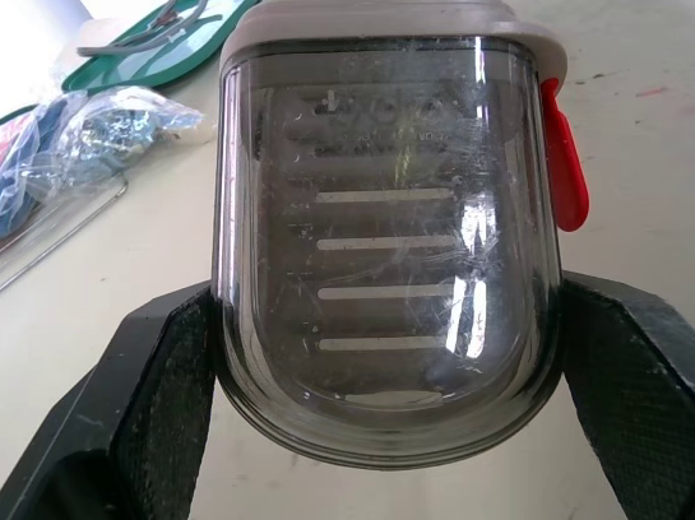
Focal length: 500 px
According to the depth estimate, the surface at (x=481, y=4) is 4 inches from the camera.
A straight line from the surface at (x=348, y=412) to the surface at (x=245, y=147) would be 2 inches long.
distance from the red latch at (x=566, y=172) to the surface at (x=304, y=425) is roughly 3 inches
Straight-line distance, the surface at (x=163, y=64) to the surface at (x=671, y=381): 20 inches.
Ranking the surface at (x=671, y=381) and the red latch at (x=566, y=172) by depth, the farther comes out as the red latch at (x=566, y=172).
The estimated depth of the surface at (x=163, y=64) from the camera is 19 inches.
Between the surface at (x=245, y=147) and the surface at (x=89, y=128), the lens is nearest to the surface at (x=245, y=147).
